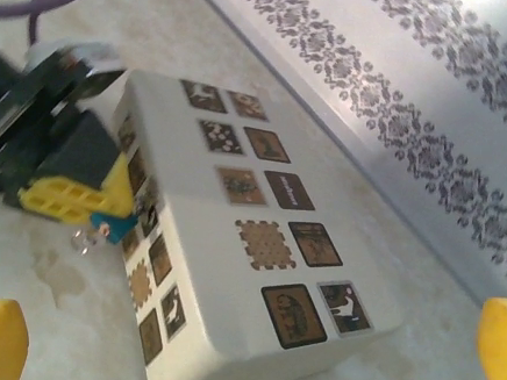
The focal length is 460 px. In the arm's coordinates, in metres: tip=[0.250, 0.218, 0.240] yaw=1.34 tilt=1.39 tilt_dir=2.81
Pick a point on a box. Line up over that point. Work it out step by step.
Box: at (227, 250)
Going straight down, the gripper lands: below the image
Offset right in the image ≈ 0.058 m
Offset up in the image ≈ 0.144 m
Image right, in the arm's axes = (cos(yaw), sin(yaw)) = (cos(1.34), sin(1.34)) = (0.229, 0.973)
Image up, in the arm's axes = (-sin(yaw), cos(yaw)) = (-0.973, 0.229)
Move = offset right × image right + offset up × image up = 0.058 × (0.229, 0.973) + 0.144 × (-0.973, 0.229) = (-0.127, 0.089) m
New position = tip + move = (0.250, 0.218) + (-0.127, 0.089) = (0.123, 0.307) m
Length of the move = √((-0.127)² + 0.089²) = 0.155 m
Lined up already (within 0.02 m)? 0.155 ≥ 0.02, so no
